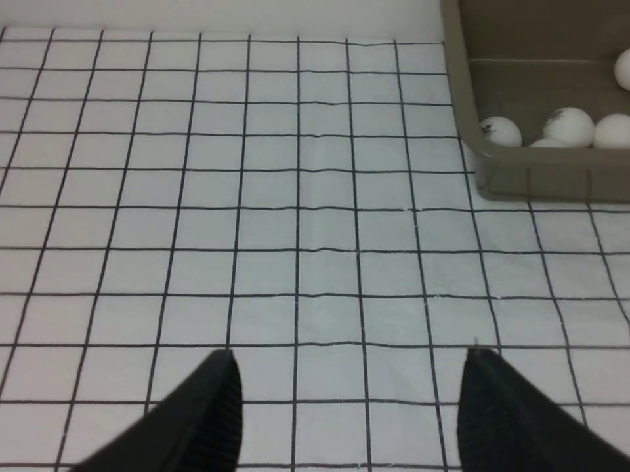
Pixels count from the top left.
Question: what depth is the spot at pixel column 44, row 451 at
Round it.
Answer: 15 inches

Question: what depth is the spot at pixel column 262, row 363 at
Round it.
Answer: 16 inches

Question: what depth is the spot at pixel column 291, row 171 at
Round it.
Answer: 20 inches

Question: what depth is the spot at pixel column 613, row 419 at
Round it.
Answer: 15 inches

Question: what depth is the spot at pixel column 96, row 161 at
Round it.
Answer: 20 inches

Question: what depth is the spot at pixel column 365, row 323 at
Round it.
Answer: 17 inches

